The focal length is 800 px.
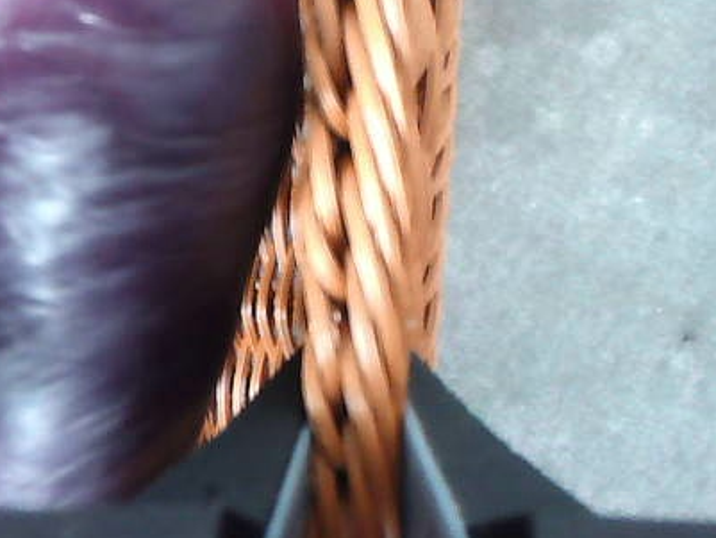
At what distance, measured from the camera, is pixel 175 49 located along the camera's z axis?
101mm

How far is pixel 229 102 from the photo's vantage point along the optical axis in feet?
0.346

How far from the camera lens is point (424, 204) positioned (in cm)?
10.3

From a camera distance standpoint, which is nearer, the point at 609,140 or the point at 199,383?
the point at 199,383

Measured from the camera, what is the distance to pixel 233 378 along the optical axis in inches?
8.32

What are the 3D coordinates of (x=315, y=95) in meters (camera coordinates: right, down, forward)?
(-0.005, -0.021, 0.097)

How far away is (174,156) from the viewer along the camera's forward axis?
0.105 meters

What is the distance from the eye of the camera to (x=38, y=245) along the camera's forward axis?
0.107 m

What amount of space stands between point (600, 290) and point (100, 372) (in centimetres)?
15.8

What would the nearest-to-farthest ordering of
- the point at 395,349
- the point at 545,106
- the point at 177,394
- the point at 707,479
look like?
the point at 395,349, the point at 177,394, the point at 707,479, the point at 545,106

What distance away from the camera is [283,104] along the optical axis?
0.112 meters

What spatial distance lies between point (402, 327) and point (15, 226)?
53 millimetres

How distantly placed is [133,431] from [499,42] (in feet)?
0.581

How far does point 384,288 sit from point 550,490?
0.029 meters

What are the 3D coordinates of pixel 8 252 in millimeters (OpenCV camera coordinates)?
(-47, -2, 109)

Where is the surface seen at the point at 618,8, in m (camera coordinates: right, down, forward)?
(0.076, -0.076, 0.229)

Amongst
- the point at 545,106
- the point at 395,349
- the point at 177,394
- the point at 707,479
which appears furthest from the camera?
the point at 545,106

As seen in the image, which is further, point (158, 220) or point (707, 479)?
point (707, 479)

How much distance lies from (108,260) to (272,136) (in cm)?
2.8

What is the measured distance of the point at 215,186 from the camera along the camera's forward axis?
0.109m

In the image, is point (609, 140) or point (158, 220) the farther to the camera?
point (609, 140)

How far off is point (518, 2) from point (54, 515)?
22.0cm

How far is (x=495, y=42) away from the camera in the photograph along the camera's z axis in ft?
0.809
